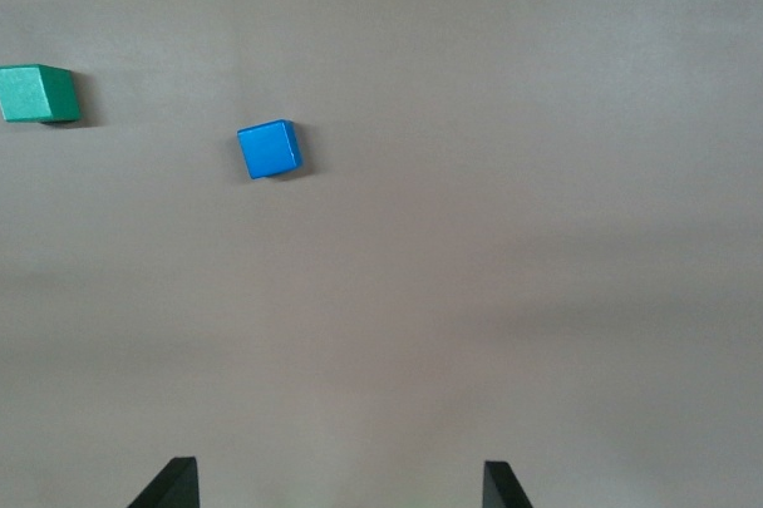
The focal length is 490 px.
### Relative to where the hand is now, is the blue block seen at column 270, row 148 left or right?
left

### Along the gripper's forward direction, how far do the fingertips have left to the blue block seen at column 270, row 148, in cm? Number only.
35.1

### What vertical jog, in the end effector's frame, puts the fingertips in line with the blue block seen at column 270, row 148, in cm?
up: 17.0

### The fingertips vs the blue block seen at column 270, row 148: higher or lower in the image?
lower

